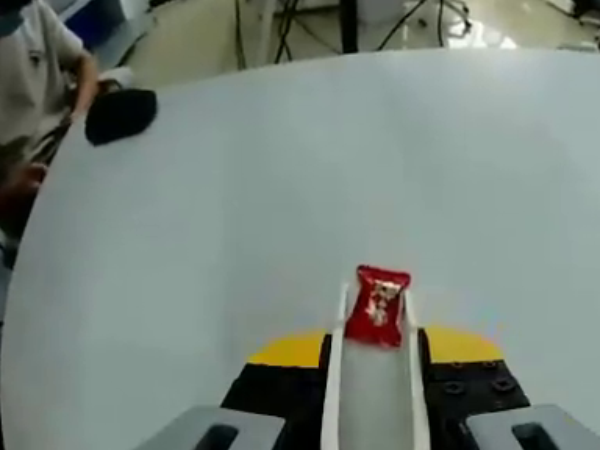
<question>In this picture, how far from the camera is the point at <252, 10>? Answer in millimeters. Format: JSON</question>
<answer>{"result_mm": 2327}</answer>
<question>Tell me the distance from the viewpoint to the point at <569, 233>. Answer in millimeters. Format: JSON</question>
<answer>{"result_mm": 178}</answer>
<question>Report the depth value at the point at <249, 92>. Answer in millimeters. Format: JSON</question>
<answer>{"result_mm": 319}</answer>
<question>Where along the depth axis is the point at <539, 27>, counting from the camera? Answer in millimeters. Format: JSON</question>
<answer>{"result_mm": 1818}</answer>
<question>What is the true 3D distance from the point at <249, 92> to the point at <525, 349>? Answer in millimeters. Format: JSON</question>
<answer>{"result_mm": 324}</answer>
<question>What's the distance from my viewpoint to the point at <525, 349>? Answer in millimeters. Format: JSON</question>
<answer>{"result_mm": 149}</answer>
